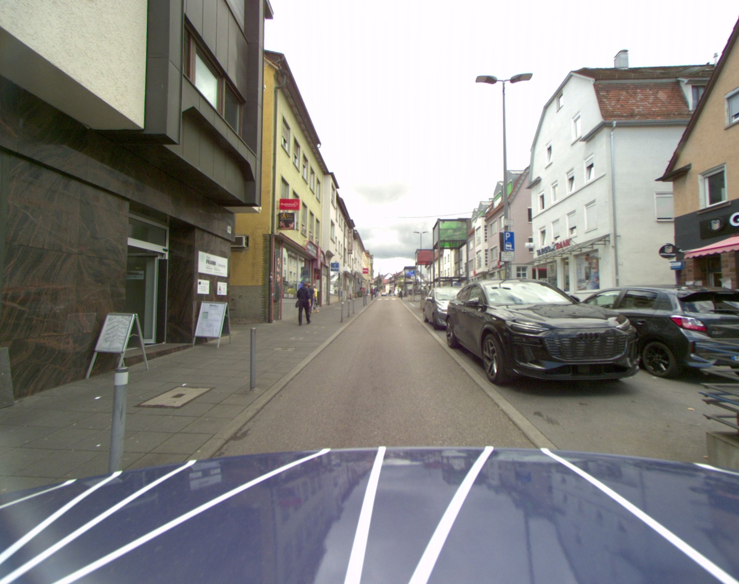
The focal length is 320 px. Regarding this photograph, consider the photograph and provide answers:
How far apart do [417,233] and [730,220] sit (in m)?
29.0

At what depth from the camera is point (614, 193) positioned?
16766 millimetres

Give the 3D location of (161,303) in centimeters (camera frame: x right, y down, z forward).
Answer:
(-493, 27, 777)

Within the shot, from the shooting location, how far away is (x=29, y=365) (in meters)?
4.39

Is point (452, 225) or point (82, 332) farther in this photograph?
point (452, 225)

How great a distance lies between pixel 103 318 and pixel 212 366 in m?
2.03

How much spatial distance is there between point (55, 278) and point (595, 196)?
22963mm

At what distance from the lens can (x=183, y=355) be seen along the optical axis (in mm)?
7496

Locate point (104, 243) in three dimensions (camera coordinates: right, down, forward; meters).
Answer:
(-4.38, -0.81, 5.46)

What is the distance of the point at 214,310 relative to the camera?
8000 mm

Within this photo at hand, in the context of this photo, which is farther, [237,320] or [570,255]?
[570,255]

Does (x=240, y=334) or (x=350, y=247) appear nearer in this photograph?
(x=240, y=334)

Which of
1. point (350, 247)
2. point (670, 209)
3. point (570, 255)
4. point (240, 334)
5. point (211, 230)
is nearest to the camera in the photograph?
point (211, 230)

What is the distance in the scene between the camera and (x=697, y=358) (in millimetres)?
4272

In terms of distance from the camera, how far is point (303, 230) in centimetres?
1797

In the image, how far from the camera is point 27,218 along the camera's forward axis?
14.3 feet

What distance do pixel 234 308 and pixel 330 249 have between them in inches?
447

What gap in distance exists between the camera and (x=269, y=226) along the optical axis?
41.6 ft

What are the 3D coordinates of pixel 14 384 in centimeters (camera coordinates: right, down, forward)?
(-450, 117, 424)

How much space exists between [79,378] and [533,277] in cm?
3321

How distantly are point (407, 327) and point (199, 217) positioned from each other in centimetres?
827

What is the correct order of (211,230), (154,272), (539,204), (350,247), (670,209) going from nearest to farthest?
(154,272), (211,230), (670,209), (539,204), (350,247)

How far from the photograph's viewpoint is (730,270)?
10.8 metres
